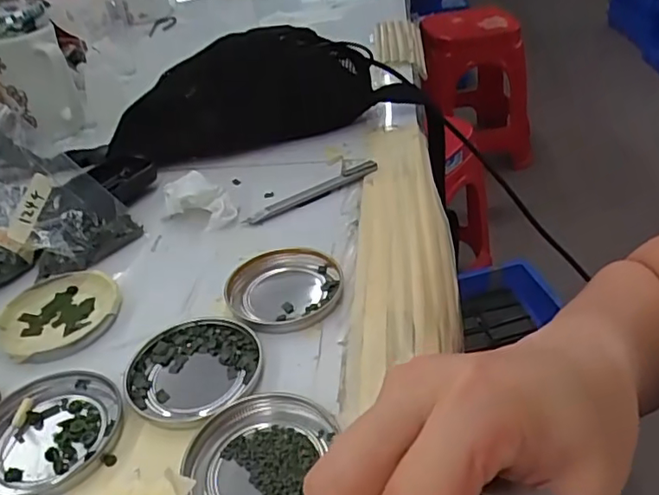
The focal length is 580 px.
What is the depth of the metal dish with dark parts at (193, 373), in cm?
34.5
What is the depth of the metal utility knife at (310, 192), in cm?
49.3
